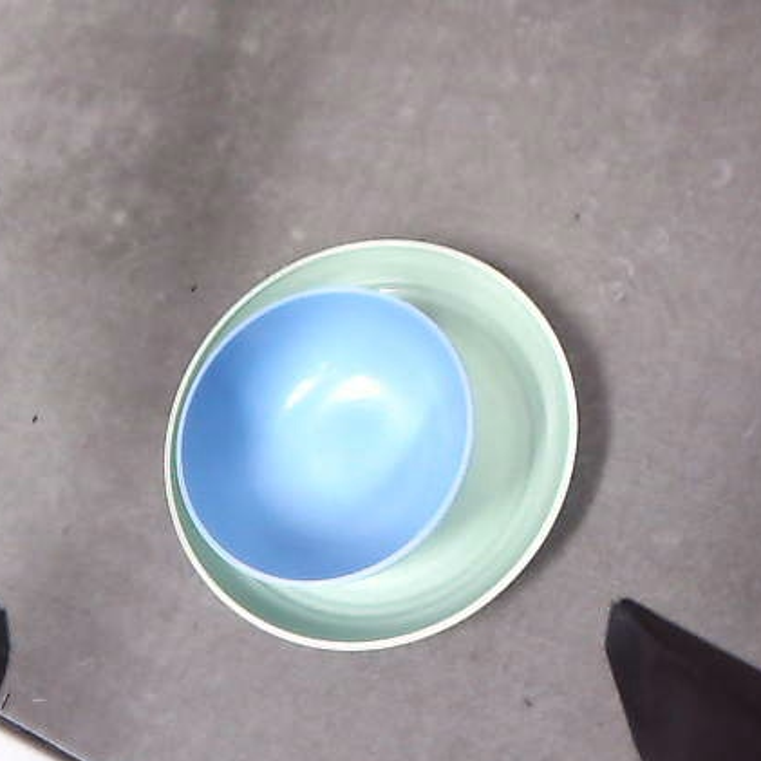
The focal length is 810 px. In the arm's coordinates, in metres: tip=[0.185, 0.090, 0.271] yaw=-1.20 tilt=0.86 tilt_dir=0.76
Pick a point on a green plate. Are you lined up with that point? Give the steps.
Green plate: at (517, 425)
Going straight down, the gripper lands at: (546, 727)
Error right in the picture ≈ 0.002 m
Error up in the picture ≈ 0.131 m
Picture right, in the arm's axes = (cos(yaw), sin(yaw)) = (cos(-1.20), sin(-1.20)) = (0.362, -0.932)
Picture up, in the arm's axes = (-sin(yaw), cos(yaw)) = (0.932, 0.362)
Move = error right × picture right + error up × picture up = 0.002 × (0.362, -0.932) + 0.131 × (0.932, 0.362) = (0.123, 0.046) m
Target = tip + move = (0.185, 0.090) + (0.123, 0.046) = (0.308, 0.136) m
Distance to move = √(0.123² + 0.046²) = 0.131 m
Lined up (within 0.02 m)? 0.131 ≥ 0.02, so no
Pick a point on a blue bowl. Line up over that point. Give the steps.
Blue bowl: at (322, 434)
Going straight down, the gripper lands at: (546, 727)
Error right in the picture ≈ -0.094 m
Error up in the picture ≈ 0.139 m
Picture right, in the arm's axes = (cos(yaw), sin(yaw)) = (cos(-1.20), sin(-1.20)) = (0.362, -0.932)
Picture up, in the arm's axes = (-sin(yaw), cos(yaw)) = (0.932, 0.362)
Move = error right × picture right + error up × picture up = -0.094 × (0.362, -0.932) + 0.139 × (0.932, 0.362) = (0.096, 0.138) m
Target = tip + move = (0.185, 0.090) + (0.096, 0.138) = (0.281, 0.228) m
Distance to move = √(0.096² + 0.138²) = 0.168 m
Lined up before the move (within 0.02 m)? 0.168 ≥ 0.02, so no
